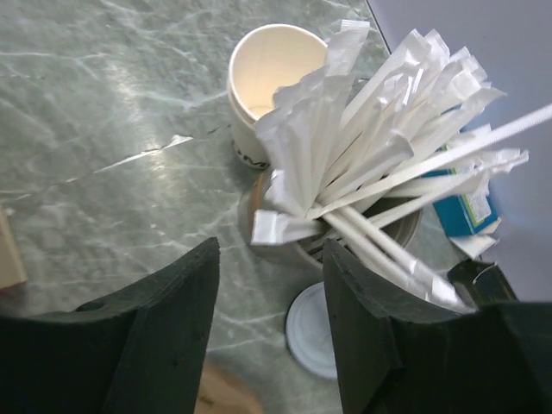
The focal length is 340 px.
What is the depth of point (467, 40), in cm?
35.3
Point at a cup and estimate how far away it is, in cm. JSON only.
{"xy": [274, 55], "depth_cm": 25.6}
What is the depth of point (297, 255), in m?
0.223
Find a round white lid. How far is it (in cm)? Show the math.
Position in the image: (307, 323)
Edge pixels: (302, 292), (314, 373)
Size in pixels = sqrt((314 - 302)^2 + (373 - 292)^2) = 82 px
Real size: about 8.0 cm
Distance from the camera = focal length * real size / size in pixels = 340 * 8.0 / 82 = 33.2 cm
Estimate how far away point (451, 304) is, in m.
0.160
